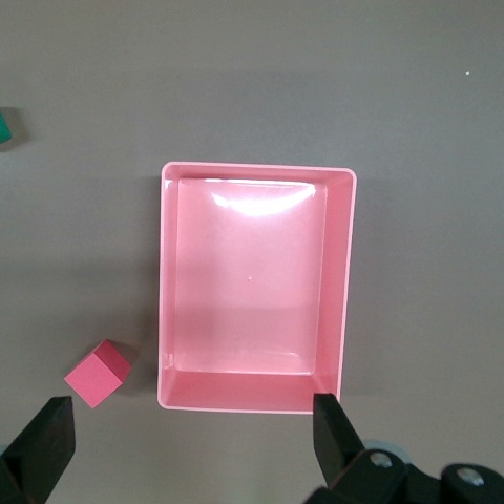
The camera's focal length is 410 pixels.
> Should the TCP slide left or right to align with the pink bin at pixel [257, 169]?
right
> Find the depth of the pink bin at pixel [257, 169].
about 51.2 cm
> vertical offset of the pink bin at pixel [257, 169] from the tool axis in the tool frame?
12.4 cm up
